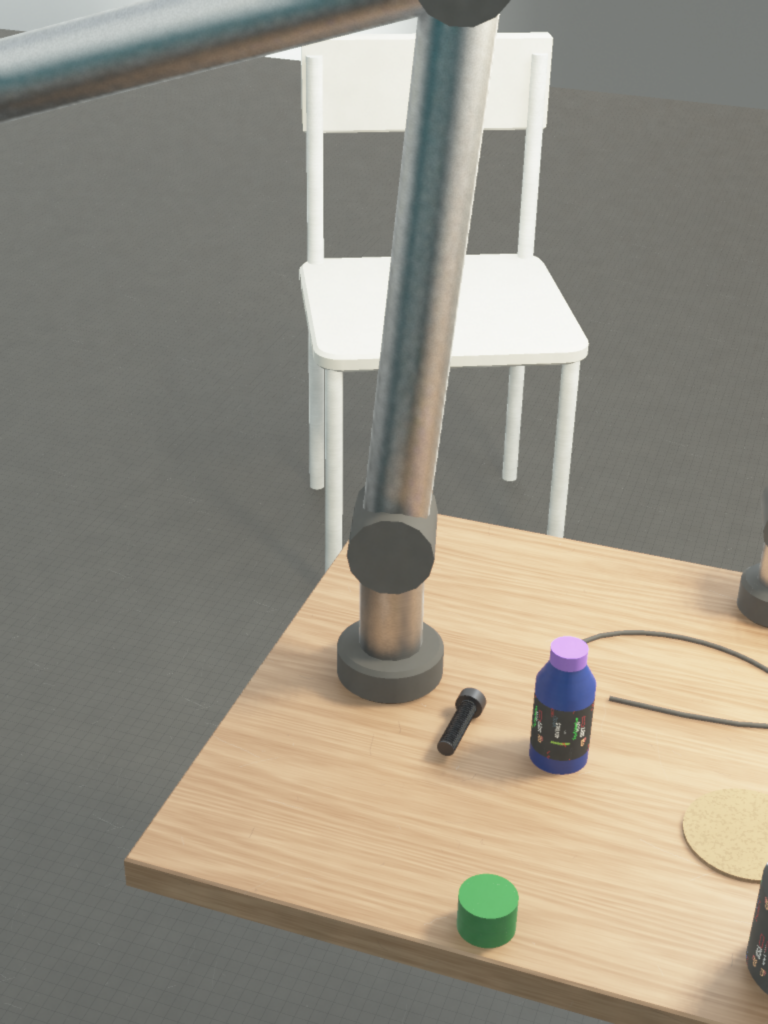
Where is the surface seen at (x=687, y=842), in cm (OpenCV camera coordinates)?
(23.6, 25.7, 112.1)

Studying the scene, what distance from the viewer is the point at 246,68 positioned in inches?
218.37

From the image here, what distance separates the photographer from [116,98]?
515.0 cm

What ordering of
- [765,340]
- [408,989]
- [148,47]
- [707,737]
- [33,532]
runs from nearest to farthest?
[148,47], [707,737], [408,989], [33,532], [765,340]

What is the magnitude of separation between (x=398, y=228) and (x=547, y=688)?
38.2 centimetres

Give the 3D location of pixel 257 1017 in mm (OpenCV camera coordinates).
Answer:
(-151, 601, 1715)

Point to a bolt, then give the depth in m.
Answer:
(461, 719), 1.219 m

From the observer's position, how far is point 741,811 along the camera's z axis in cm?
115.0

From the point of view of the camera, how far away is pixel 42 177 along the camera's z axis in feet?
14.367

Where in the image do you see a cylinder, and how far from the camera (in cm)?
(487, 910), 102.0 cm

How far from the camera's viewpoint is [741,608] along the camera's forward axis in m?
1.388

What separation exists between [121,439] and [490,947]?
2069mm

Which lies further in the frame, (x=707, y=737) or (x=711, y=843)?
(x=707, y=737)

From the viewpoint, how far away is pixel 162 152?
4615 mm

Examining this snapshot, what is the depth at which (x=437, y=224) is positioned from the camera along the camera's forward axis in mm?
1055

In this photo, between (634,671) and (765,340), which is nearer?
(634,671)

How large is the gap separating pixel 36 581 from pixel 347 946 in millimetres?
1562

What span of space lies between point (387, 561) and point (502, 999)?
79.0cm

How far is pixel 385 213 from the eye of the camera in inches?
163.62
